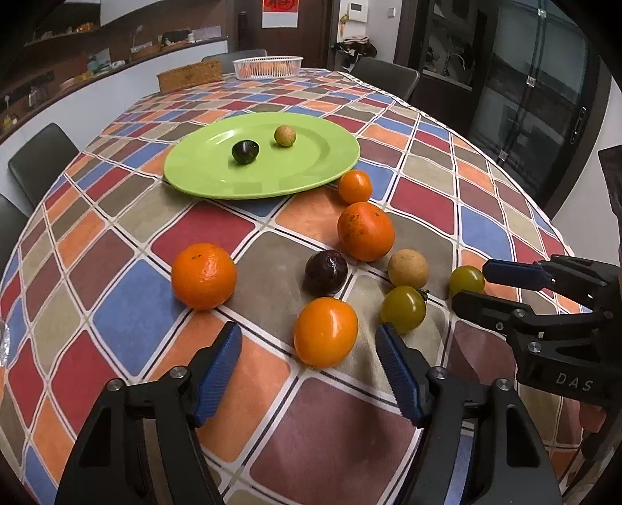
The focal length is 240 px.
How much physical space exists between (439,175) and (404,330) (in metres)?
0.235

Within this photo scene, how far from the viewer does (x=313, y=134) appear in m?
0.275

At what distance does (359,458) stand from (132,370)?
0.139 m

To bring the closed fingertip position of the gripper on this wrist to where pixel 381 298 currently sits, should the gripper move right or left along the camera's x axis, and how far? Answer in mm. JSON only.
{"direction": "right", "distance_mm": 48}

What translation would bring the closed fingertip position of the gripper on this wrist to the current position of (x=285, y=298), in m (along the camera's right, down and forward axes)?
(-0.014, -0.014, 0.015)

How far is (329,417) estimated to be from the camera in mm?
104

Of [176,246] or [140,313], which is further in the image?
[176,246]

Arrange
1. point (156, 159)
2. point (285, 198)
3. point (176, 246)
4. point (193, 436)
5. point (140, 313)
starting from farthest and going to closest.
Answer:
1. point (156, 159)
2. point (285, 198)
3. point (176, 246)
4. point (140, 313)
5. point (193, 436)

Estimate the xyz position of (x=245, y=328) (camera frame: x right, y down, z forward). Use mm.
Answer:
(-37, 38, 132)

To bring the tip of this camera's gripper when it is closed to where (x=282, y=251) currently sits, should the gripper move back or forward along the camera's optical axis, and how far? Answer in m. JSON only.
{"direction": "forward", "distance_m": 0.037}

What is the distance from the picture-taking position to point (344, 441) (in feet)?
0.315

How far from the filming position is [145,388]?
0.064 m

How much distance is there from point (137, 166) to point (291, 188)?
24.8 centimetres

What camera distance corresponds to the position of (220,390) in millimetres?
82

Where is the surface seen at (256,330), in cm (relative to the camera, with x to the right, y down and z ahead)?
(-3.0, 3.8, 13.2)

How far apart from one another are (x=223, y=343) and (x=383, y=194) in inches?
7.60

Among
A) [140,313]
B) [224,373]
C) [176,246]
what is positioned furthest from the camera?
[176,246]

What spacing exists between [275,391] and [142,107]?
0.879 meters

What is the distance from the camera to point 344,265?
14.2cm

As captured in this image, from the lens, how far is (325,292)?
5.51 inches

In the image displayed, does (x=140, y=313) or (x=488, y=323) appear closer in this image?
(x=488, y=323)

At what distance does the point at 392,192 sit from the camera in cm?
22.2

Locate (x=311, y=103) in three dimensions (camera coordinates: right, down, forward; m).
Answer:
(0.007, -0.324, 0.406)

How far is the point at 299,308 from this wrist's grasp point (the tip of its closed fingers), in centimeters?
1.5

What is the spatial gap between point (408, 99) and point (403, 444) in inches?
29.60

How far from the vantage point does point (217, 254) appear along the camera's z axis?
12.6cm

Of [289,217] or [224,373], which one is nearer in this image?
[224,373]
